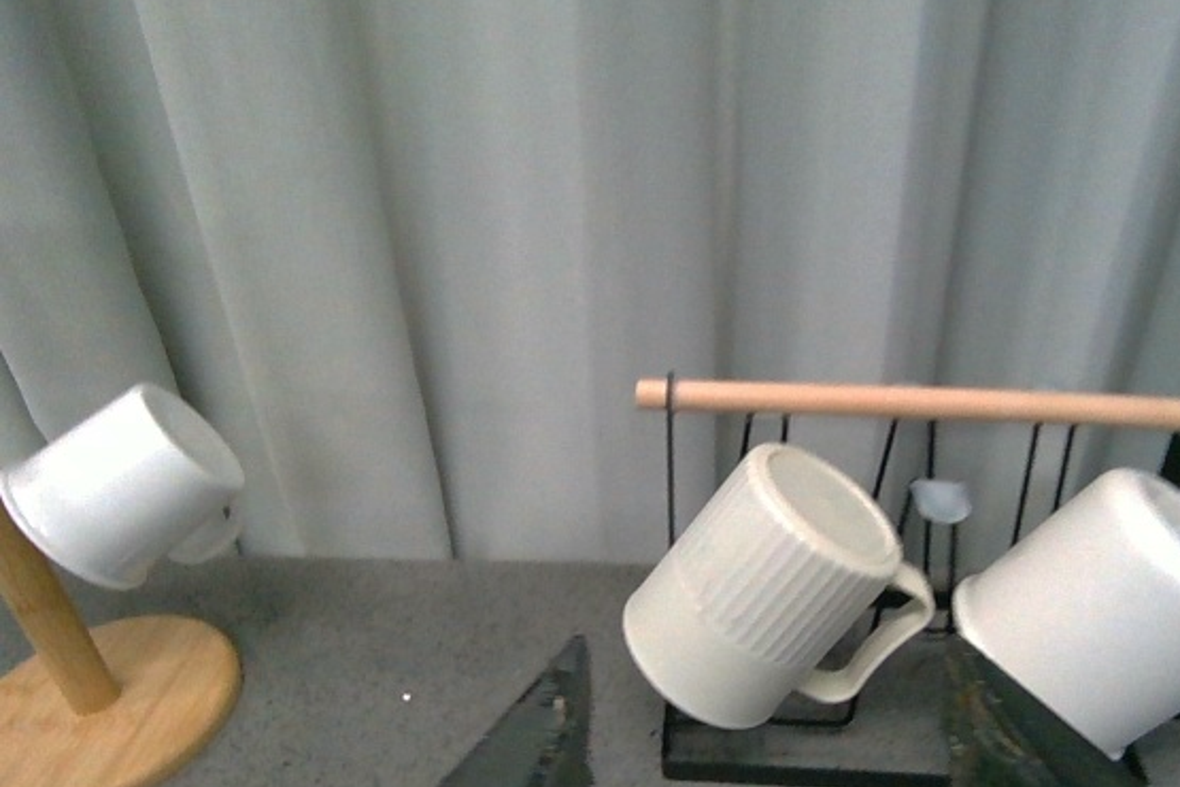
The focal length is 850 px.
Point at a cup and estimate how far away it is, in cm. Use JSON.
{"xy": [791, 551], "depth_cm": 30.7}
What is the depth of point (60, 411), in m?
0.468
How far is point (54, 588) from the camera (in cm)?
39.1
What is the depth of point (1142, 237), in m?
0.426
